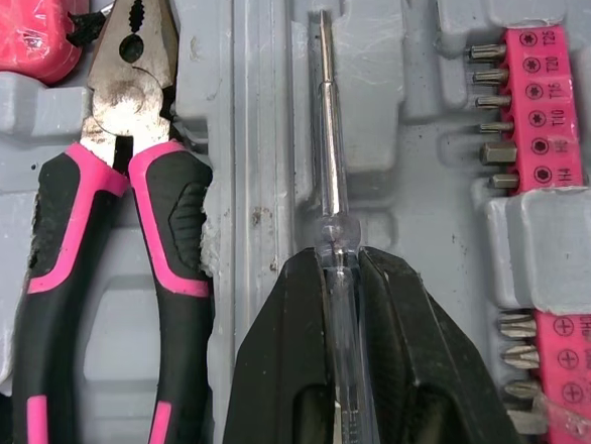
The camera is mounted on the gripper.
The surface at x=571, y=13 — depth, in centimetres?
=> about 11.3 centimetres
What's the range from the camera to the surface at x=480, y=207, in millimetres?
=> about 107 millimetres
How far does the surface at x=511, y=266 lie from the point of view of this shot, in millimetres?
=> about 98 millimetres
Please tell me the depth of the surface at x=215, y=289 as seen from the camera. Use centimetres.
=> about 10.5 centimetres
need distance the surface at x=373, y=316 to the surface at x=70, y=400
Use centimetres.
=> about 8.8 centimetres
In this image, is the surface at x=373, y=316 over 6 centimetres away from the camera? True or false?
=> true
